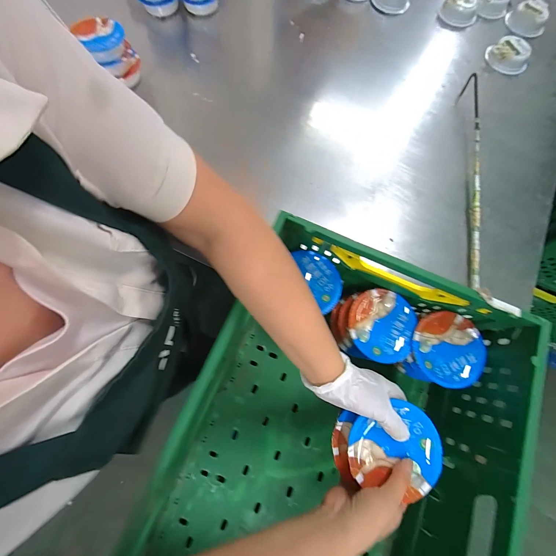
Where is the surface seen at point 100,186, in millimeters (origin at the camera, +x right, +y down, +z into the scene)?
(-122, -63, 183)

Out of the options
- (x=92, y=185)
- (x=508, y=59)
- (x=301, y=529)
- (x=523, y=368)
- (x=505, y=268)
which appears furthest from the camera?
(x=508, y=59)

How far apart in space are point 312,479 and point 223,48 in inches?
43.24

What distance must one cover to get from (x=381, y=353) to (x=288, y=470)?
27.1 centimetres

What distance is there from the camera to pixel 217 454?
475 mm

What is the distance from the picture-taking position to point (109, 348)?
0.694 ft

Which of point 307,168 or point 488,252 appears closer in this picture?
point 488,252

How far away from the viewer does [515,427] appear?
34.0cm

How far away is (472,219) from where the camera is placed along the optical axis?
22.90 inches

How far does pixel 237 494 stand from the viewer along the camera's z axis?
457 mm

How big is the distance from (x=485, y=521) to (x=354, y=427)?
185 millimetres

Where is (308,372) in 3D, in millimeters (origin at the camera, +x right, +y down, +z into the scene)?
(37, 112, 318)

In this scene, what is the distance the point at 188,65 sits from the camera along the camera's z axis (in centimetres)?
82.3

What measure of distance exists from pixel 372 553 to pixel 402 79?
1.085 m

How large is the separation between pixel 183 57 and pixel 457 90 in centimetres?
77.8

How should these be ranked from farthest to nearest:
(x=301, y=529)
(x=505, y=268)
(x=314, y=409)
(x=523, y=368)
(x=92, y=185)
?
(x=505, y=268) → (x=314, y=409) → (x=523, y=368) → (x=301, y=529) → (x=92, y=185)

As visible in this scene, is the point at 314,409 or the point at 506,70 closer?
the point at 314,409

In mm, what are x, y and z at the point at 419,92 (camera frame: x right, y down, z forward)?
(381, -498, 716)

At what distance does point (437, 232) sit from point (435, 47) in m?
0.597

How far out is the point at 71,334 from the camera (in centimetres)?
18.6

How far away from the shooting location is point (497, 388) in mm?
388

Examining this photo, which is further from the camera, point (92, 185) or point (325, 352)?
point (325, 352)

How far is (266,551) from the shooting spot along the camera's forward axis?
0.262m
